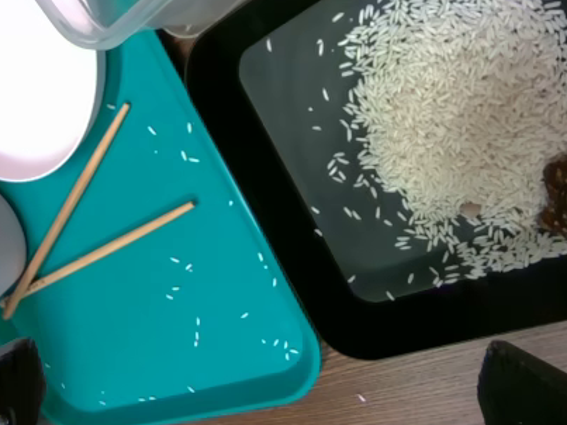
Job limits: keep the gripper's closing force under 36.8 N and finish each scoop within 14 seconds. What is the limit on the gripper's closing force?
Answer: The gripper's closing force must stay under 36.8 N.
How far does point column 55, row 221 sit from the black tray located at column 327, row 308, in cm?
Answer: 21.1
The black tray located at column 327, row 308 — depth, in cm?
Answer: 27.9
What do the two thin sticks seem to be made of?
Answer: Wood or bamboo
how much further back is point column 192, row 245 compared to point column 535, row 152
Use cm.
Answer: 8.8
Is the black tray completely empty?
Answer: No
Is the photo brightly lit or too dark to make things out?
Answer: Brightly lit
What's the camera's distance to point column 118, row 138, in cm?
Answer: 29.2
